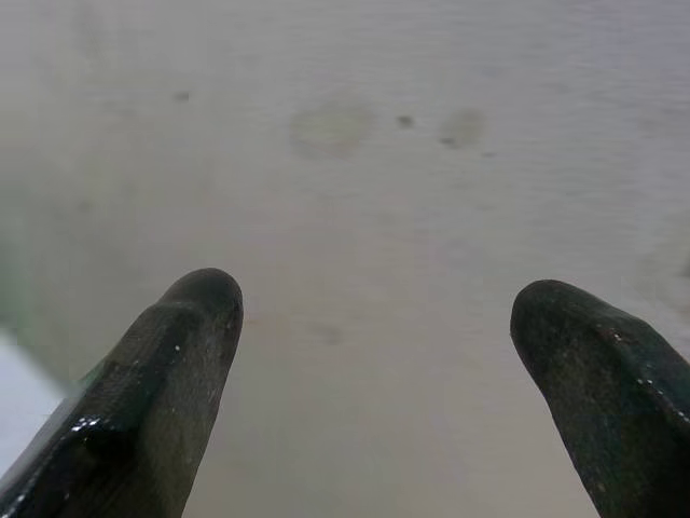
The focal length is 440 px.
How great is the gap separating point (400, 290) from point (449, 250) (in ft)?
0.157

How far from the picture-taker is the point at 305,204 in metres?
0.339

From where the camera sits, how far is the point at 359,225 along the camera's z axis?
318mm

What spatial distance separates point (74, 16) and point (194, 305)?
511 millimetres

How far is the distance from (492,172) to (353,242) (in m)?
0.111

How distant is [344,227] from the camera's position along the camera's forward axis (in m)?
0.325

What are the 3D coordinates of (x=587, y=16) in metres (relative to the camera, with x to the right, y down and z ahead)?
(0.120, -0.122, 0.218)

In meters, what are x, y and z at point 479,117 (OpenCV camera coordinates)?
(0.077, -0.084, 0.257)

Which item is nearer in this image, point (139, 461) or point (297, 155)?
point (139, 461)

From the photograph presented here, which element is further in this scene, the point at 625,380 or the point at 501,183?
the point at 501,183

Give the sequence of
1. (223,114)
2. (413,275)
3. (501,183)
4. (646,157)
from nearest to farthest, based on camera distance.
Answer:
(646,157) → (501,183) → (413,275) → (223,114)

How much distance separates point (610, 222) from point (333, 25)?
0.212m

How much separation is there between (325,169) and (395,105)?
0.070 m

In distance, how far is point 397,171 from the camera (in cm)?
29.3

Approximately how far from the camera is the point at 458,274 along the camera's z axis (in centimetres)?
28.6

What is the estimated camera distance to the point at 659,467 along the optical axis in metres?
0.060

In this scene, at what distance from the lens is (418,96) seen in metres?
0.273

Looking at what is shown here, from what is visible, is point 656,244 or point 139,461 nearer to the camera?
point 139,461

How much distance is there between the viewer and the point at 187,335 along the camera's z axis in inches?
2.80

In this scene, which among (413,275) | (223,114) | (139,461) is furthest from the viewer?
(223,114)

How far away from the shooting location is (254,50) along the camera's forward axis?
33.1cm

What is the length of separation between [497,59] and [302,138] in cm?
14.6

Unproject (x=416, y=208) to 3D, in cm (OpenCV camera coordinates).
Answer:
(4.5, -3.4, 29.2)
